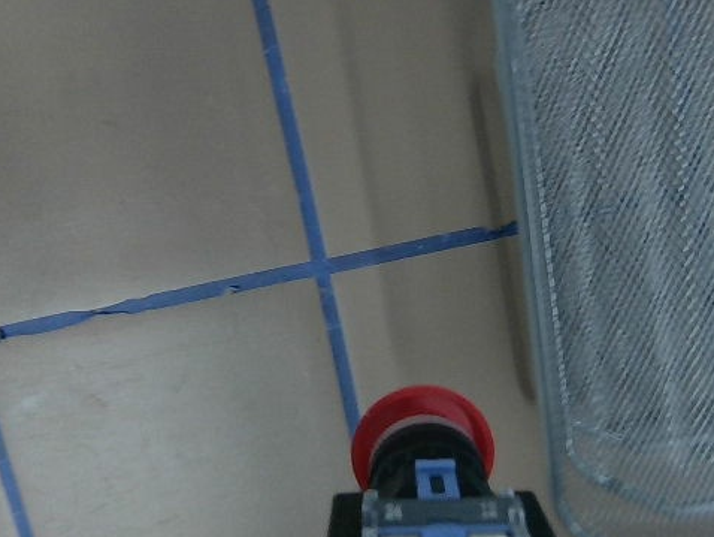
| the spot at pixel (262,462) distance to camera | 46.6 cm |
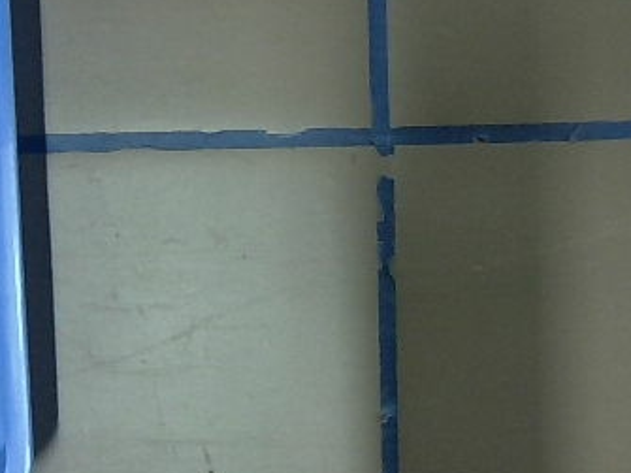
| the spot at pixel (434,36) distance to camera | 45.8 cm |
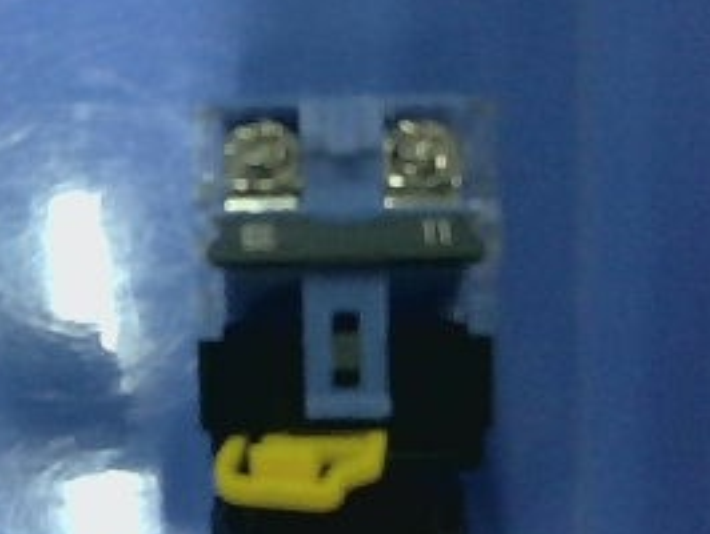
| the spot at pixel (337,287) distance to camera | 12.9 cm |
